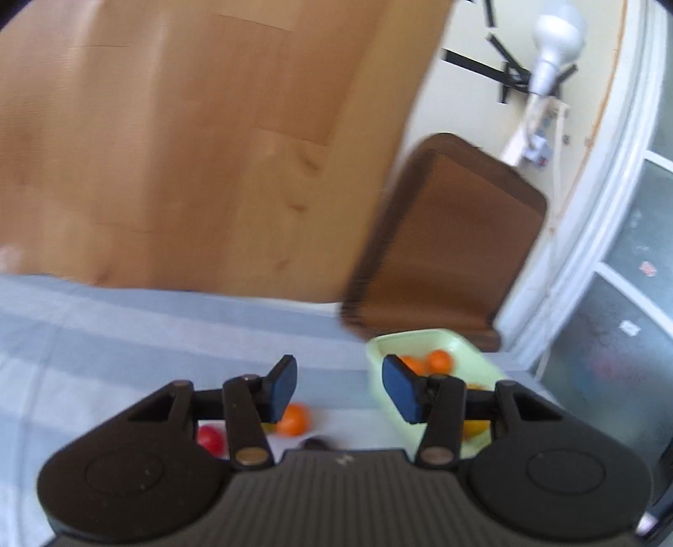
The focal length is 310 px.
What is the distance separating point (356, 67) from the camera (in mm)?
297

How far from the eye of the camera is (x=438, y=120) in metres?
0.367

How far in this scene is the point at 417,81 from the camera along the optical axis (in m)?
0.327

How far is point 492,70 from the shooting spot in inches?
13.47

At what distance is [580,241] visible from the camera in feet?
1.777

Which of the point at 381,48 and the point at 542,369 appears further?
the point at 542,369

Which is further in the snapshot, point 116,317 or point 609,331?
point 609,331

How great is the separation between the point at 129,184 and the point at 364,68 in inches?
11.93

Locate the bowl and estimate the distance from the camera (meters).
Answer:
(425, 337), 0.400 meters

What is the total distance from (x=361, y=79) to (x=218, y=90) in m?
0.163

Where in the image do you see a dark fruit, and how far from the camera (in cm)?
[316, 443], 22.6 cm

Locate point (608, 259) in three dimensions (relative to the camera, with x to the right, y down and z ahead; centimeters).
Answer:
(54.1, -6.2, 47.1)

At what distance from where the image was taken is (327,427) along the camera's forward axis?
0.273m

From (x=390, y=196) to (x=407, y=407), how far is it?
12.97 inches

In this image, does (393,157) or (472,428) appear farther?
(393,157)

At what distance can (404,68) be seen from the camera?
311 mm

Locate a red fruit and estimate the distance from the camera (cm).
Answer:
[210,438], 19.3 cm

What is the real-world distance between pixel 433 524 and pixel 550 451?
33 mm

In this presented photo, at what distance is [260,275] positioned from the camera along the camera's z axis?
1.359 feet

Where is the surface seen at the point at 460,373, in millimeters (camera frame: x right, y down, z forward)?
(161, 117, 403)
